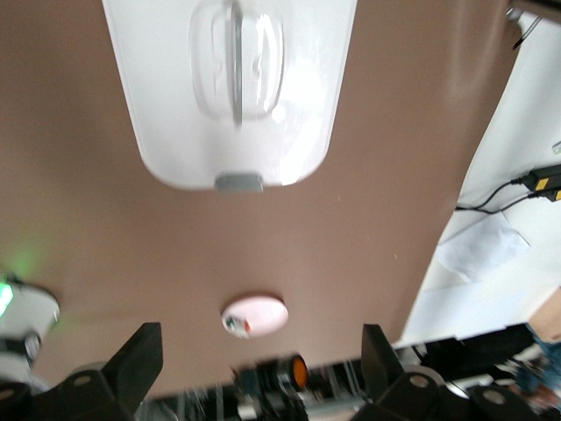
**whether the spot at pixel 255,58 is farther from the viewer than the spot at pixel 190,168
Yes or no?**
no

**Figure out whether the spot at pixel 465,215 or the spot at pixel 150,345 is nearer the camera.**
Of the spot at pixel 150,345 and the spot at pixel 465,215, the shallower in depth is the spot at pixel 150,345.

**Can you tell how far the spot at pixel 290,101 is from the camera?**
The spot at pixel 290,101 sits 39.1 centimetres from the camera.

**Is the gap between the camera and the spot at pixel 96,341 smaller than 200 centimetres? Yes or no?**
yes

**Let me know the depth of the spot at pixel 322,269.**
The depth of the spot at pixel 322,269 is 87.7 centimetres.

**how far between the spot at pixel 290,101 and the spot at pixel 465,215**
The distance of the spot at pixel 290,101 from the spot at pixel 465,215 is about 63.8 centimetres.

